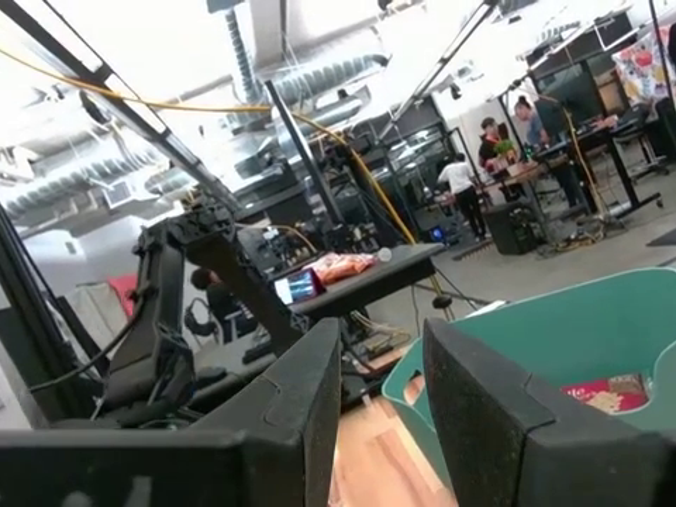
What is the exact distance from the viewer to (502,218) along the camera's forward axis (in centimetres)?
479.2

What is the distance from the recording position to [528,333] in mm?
510

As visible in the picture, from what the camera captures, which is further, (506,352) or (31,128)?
(31,128)

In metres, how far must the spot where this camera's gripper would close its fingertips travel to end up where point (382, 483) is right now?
0.466

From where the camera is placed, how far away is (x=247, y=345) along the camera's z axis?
124.5 centimetres

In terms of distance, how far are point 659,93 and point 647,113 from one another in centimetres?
21.2

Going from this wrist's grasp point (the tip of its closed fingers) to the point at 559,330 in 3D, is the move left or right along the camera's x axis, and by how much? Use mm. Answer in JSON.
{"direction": "right", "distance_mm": 231}

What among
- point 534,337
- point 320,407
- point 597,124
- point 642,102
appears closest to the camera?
point 320,407

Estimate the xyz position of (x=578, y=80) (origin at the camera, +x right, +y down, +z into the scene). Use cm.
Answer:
(208.1, -149.4, 390.7)

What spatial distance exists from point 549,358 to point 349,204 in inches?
45.20

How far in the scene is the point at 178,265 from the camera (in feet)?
1.698

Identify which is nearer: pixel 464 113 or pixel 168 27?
pixel 168 27

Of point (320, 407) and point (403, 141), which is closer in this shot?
point (320, 407)

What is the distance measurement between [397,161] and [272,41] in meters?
2.070

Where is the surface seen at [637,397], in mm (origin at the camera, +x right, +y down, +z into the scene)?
(291, 141, 435)

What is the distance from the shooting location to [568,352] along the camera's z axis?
1.611 ft

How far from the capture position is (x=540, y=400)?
0.065m

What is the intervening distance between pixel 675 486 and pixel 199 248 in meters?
0.608

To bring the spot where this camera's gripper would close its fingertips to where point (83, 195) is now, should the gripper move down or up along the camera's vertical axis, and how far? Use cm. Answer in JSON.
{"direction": "up", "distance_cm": 54.1}

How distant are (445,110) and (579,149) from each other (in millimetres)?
1627

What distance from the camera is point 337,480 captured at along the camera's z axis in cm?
55.4

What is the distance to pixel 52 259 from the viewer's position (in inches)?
155.60

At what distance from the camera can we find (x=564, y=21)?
4.699 meters

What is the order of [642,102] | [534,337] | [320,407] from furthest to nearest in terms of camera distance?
1. [642,102]
2. [534,337]
3. [320,407]

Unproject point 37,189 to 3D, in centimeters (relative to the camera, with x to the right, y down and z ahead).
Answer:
(-247.4, -52.7, 375.0)

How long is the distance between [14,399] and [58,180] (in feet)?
5.724

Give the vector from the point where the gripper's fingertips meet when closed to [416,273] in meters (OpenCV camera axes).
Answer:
(0.182, 0.032, 1.018)
